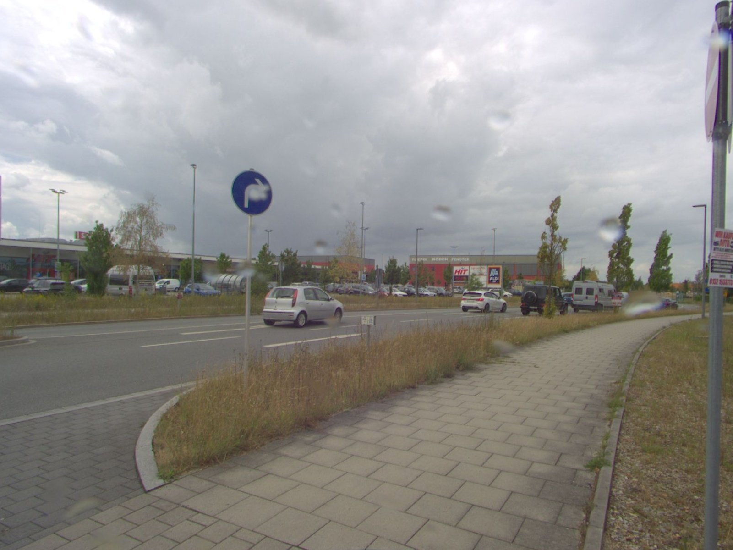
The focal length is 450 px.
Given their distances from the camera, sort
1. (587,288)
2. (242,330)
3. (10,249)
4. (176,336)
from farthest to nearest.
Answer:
(10,249) > (587,288) > (242,330) > (176,336)

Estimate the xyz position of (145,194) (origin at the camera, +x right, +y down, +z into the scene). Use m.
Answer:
(-12.86, -4.52, 26.26)

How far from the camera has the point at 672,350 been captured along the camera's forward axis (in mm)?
11412

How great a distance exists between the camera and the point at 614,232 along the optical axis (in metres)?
29.8

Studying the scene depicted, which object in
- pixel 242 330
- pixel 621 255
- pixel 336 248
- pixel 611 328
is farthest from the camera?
pixel 336 248

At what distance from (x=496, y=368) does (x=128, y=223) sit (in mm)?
23442

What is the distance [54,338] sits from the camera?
11.3 meters

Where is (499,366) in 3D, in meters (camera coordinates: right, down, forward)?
(2.60, 1.73, 8.76)

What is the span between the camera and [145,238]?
25.5 m

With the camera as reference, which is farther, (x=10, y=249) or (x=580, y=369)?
(x=10, y=249)

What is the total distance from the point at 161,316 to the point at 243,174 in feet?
48.6

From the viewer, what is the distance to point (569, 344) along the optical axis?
12.9 metres

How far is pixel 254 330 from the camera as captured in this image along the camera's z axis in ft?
48.8

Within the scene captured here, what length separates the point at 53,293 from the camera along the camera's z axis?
77.5ft

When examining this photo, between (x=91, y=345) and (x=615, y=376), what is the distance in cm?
1104

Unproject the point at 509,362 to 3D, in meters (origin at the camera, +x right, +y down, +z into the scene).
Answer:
(2.97, 1.75, 9.30)

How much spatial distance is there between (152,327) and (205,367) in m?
7.71

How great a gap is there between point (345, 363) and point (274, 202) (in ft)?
12.4

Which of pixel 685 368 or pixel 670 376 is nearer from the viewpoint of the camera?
pixel 670 376

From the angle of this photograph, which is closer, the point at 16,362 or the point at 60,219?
the point at 16,362

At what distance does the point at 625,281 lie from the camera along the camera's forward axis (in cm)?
2981

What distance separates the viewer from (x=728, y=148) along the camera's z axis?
8.01 ft

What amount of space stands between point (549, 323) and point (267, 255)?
151ft
